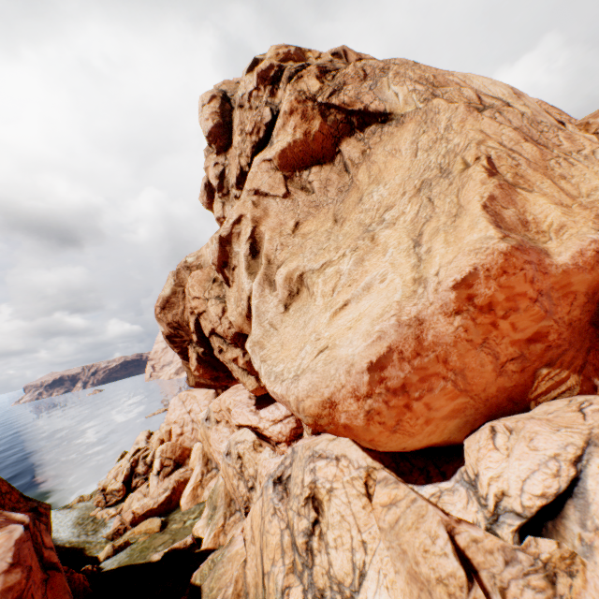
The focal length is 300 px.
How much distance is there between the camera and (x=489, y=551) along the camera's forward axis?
6.79 metres

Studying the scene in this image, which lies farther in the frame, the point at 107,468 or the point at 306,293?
the point at 107,468

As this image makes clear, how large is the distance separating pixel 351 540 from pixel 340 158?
15885 millimetres

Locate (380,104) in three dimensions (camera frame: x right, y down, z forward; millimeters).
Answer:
(4165, -10038, 15406)

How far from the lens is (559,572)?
6094 mm

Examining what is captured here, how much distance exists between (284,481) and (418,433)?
634 cm

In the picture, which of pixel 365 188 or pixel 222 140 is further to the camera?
pixel 222 140

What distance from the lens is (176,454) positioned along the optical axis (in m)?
36.8

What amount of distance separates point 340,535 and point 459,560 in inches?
147

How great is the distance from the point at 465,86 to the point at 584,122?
21.6 feet

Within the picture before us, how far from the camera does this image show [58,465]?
5847 cm

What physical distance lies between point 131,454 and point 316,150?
45.3 meters

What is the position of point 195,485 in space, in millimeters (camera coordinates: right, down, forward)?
(-11586, 20625, 33250)

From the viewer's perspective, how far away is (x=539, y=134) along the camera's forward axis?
12711 millimetres

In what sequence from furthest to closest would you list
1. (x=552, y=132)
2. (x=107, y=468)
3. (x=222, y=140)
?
(x=107, y=468)
(x=222, y=140)
(x=552, y=132)

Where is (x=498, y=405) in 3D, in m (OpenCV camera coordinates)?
(6.01, 3.21, 9.05)

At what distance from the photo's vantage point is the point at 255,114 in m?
16.5

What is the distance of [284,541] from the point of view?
395 inches

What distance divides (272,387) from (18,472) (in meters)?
82.3

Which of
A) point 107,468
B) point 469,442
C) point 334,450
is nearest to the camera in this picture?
point 469,442

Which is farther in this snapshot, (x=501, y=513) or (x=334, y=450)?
(x=334, y=450)

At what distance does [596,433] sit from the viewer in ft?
21.4

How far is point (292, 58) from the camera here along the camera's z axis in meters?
18.3
